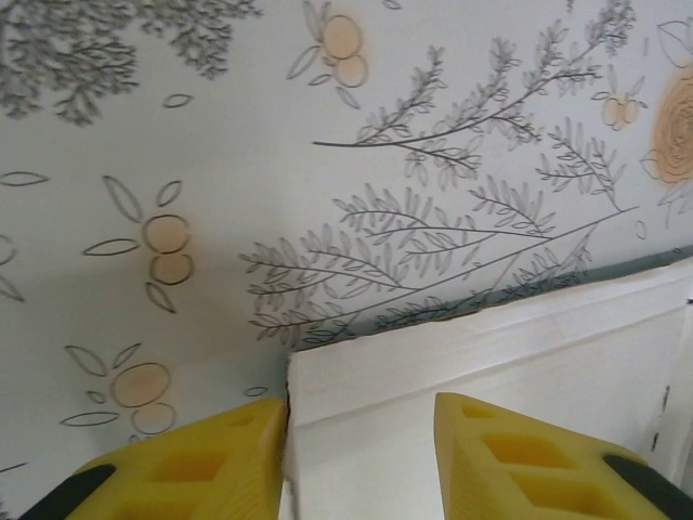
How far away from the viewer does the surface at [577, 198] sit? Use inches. I'd estimate 5.9 in.
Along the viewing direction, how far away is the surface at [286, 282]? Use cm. Roughly 11.0 cm.
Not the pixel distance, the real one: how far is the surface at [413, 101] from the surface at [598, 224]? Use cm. Straight line: 9.5 cm.
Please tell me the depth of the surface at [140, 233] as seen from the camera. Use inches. Approximately 3.6 in.
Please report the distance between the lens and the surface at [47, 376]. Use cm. About 9.1 cm from the camera.
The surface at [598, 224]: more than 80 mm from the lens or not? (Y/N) Y
